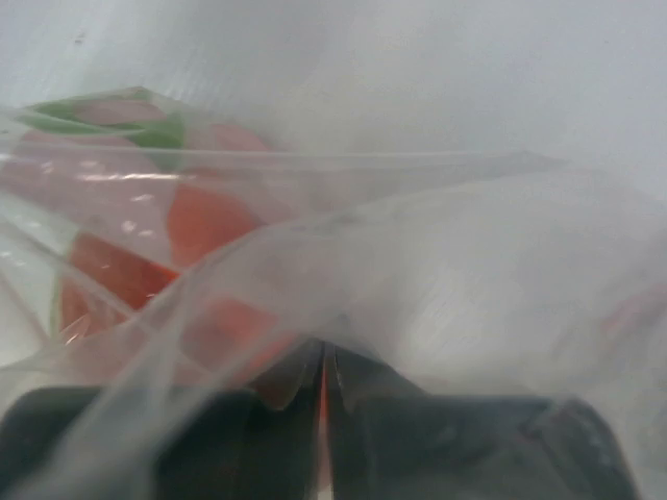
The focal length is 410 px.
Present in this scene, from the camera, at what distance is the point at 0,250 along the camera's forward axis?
18.5cm

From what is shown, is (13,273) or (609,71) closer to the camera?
(609,71)

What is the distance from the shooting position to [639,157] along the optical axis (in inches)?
6.70

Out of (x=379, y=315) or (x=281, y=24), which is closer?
(x=281, y=24)

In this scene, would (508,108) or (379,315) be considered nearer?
(508,108)

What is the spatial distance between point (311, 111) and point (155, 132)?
0.223 feet

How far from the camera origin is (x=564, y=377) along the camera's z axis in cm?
18.9

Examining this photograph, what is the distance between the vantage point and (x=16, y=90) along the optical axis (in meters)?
0.180

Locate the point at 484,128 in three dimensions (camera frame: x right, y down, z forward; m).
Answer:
(0.064, -0.053, 0.172)

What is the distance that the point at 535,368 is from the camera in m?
0.192

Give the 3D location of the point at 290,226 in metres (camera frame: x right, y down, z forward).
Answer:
(-0.019, -0.012, 0.184)

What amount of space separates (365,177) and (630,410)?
0.544 feet

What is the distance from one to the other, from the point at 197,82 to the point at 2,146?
93mm

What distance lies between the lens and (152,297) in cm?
18.1

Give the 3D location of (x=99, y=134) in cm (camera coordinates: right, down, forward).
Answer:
(-10.3, -5.2, 17.7)

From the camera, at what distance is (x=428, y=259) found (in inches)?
7.31

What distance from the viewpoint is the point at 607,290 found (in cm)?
18.1

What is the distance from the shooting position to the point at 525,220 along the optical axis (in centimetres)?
17.8

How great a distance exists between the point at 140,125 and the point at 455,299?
16.1 cm

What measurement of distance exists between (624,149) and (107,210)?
0.225m

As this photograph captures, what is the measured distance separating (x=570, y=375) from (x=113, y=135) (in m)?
0.234
